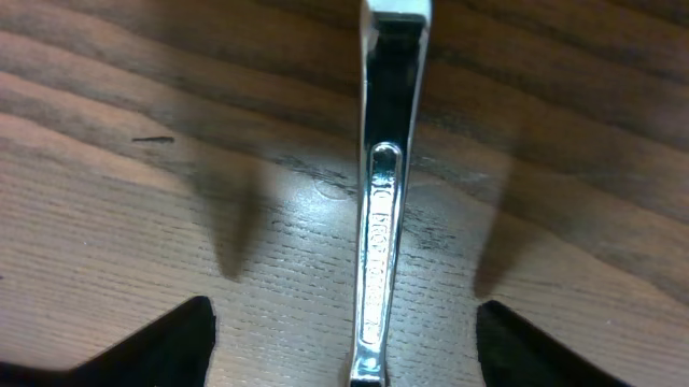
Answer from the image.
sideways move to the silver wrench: right 1.0 cm
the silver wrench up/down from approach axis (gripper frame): up 7.3 cm
